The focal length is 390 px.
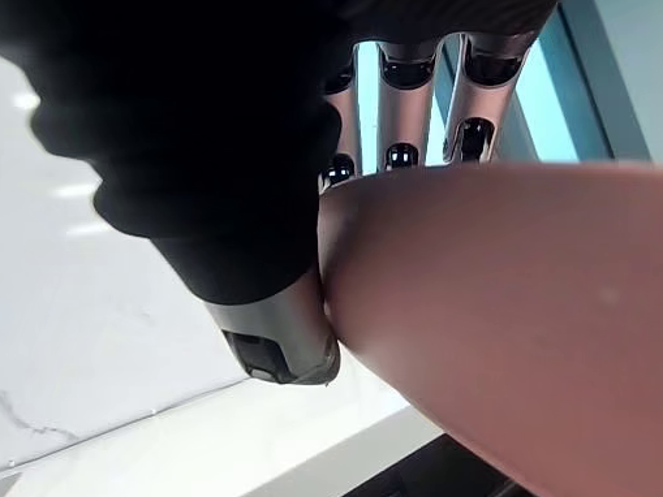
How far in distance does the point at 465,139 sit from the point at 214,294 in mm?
106

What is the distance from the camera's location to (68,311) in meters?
0.526

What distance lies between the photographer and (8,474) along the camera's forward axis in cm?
47.6

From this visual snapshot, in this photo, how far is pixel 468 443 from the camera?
0.071m

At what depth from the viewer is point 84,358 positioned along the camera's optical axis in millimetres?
533

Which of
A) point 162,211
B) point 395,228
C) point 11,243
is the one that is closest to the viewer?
point 162,211

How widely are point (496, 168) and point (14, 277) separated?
2.060 feet

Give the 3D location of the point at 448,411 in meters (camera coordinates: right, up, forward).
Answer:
(0.022, -0.031, 0.074)

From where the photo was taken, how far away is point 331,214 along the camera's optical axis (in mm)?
99

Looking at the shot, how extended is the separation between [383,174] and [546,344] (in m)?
0.046

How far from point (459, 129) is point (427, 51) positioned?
0.096ft

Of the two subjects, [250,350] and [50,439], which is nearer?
[250,350]

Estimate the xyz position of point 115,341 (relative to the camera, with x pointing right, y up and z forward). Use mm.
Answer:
(-314, -135, 549)

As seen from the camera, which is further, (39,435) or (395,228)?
(39,435)

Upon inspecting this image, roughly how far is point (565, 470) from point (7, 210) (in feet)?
2.115

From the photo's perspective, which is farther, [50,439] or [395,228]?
[50,439]

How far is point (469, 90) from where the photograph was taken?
12.8 centimetres

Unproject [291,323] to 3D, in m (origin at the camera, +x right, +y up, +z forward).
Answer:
(-0.008, -0.015, 0.079)

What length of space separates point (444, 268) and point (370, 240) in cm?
2.0

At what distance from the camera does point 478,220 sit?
0.064 metres

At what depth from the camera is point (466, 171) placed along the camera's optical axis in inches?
2.64

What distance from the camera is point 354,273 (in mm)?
89

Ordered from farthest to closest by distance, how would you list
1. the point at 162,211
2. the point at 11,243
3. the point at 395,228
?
the point at 11,243
the point at 395,228
the point at 162,211
